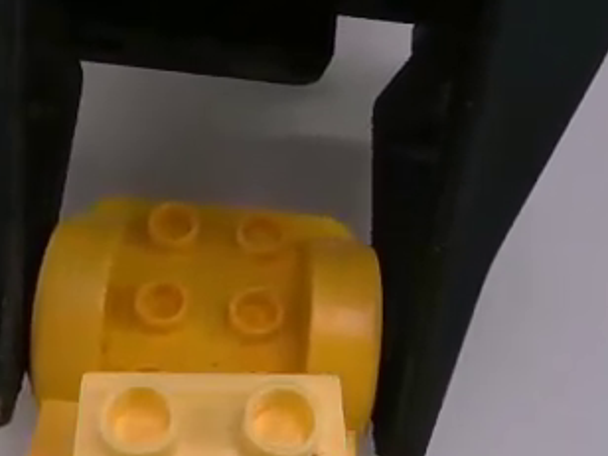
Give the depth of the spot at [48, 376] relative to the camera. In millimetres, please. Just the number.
115
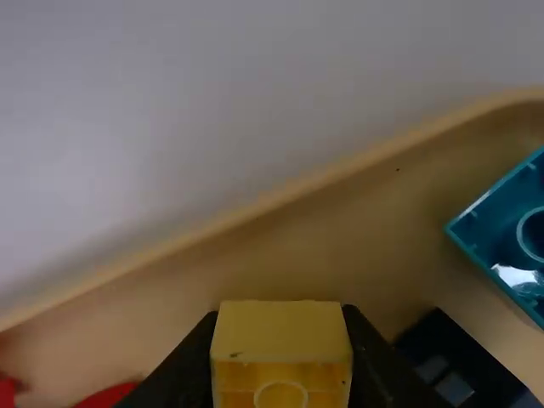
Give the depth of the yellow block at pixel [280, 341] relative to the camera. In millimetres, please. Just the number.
77
